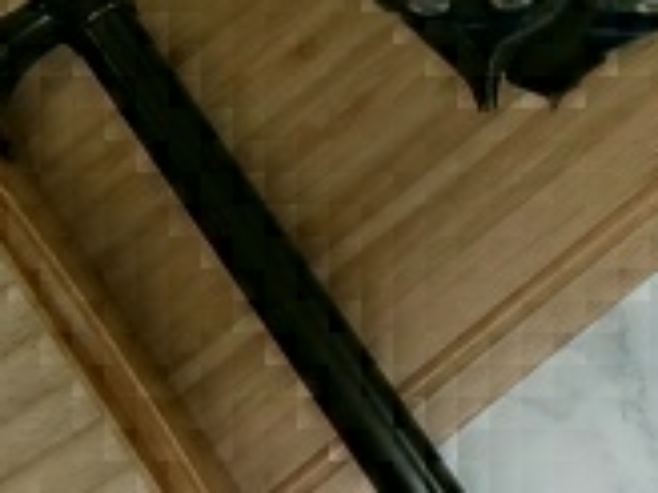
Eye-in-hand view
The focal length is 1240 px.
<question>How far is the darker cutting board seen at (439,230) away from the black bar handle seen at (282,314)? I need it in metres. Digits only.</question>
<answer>0.089</answer>
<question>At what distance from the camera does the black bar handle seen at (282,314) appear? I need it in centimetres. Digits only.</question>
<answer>36.8</answer>
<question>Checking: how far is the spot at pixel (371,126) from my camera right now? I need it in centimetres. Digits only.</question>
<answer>44.3</answer>
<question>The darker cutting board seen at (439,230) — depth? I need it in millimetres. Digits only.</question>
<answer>435</answer>
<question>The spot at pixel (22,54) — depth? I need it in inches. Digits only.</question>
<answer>15.5</answer>
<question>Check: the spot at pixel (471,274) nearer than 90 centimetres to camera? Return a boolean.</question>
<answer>true</answer>
